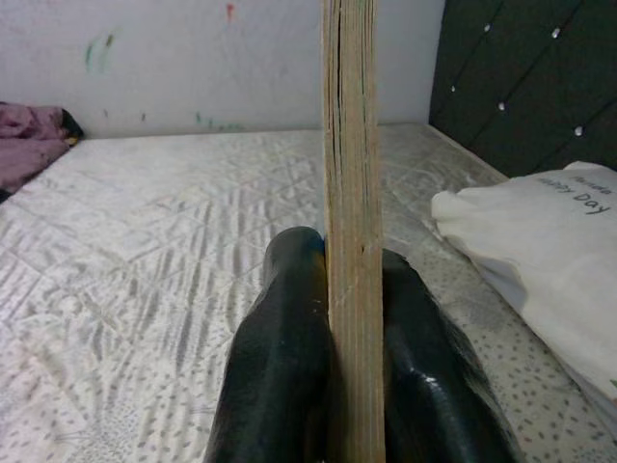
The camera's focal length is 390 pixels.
1. Say how far the surface at [348, 176] is from the surface at [58, 135]. Use mm. Digits only.
1422
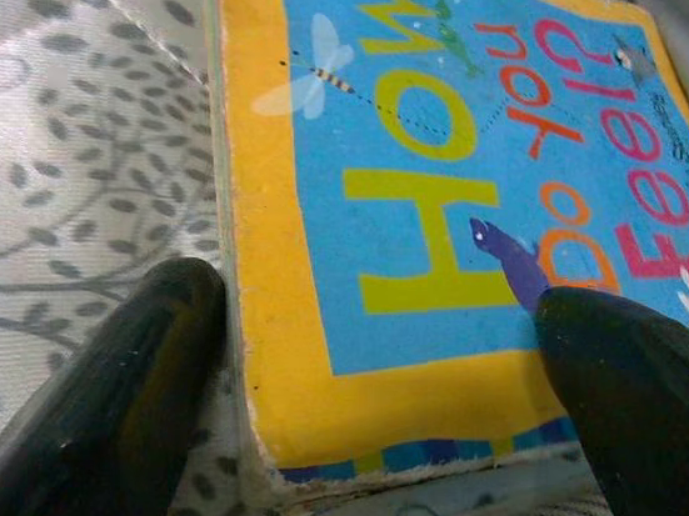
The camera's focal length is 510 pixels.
2. Say how far the surface at [258, 466] is from the surface at [608, 414]. Use mm. Digits only.
55
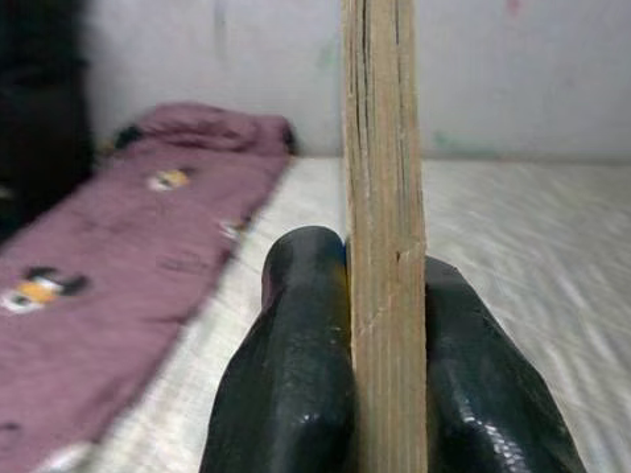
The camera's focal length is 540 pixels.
3. Say how far the surface at [438, 266] is from the surface at [141, 237]. Use mm. Digits only.
964
